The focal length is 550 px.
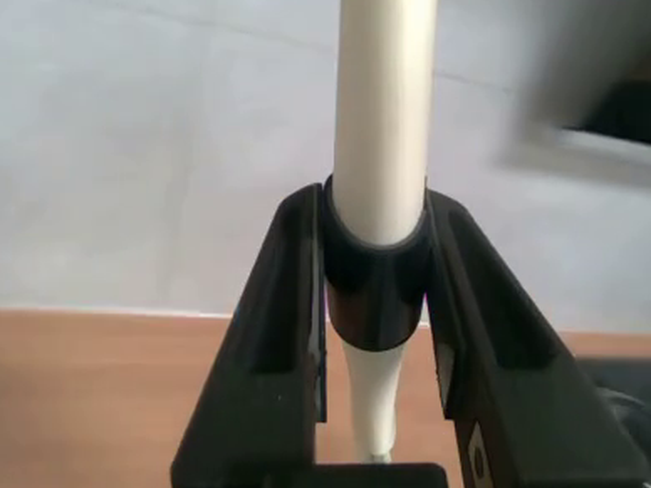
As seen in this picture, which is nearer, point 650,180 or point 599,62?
point 599,62

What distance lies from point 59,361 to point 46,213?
183 millimetres

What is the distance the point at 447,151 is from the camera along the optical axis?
757 mm

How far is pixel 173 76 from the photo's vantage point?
0.61m

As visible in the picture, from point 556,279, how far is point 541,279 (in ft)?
0.12

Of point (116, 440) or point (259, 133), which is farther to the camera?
point (259, 133)

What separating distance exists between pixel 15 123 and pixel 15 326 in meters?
0.24

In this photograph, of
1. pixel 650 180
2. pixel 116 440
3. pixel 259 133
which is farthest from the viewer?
pixel 650 180

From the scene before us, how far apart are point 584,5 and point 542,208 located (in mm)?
313

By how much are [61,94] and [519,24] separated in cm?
55.5

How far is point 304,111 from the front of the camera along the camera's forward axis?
2.206 ft

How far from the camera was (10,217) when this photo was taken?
26.13 inches

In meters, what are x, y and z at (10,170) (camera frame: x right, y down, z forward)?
(-0.368, -0.086, 0.629)

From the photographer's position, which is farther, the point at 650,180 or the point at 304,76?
the point at 650,180

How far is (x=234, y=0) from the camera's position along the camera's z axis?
0.58 metres

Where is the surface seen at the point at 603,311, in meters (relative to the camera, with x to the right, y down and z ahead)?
(0.550, 0.133, 1.063)

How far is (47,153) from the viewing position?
0.63 m

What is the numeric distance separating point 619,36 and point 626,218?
0.36m

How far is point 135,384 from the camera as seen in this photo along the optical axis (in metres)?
0.64

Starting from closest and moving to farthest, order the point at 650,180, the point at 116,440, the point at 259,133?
1. the point at 116,440
2. the point at 259,133
3. the point at 650,180

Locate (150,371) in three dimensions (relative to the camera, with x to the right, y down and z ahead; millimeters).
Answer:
(-214, 155, 662)

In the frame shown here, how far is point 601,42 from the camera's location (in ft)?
2.32

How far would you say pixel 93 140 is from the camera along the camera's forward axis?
0.63 meters
